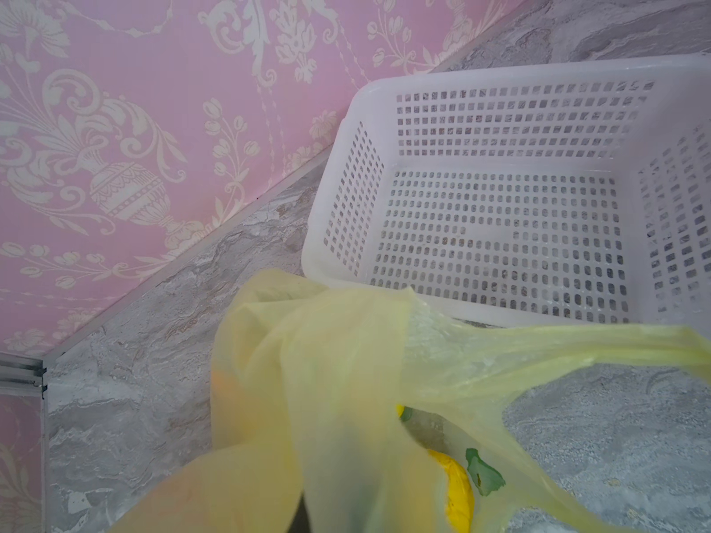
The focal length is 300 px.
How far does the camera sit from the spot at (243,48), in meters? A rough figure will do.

around 0.35 m

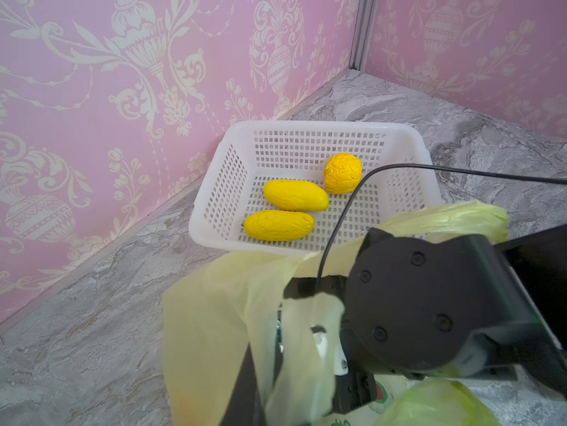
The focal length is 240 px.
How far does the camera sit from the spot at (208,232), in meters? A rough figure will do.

around 0.37 m

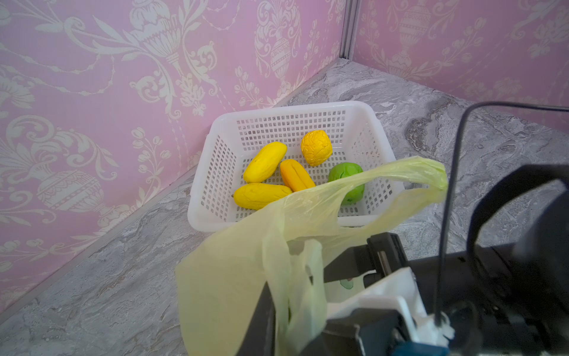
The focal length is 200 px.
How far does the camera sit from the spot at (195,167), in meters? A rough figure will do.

around 0.53 m

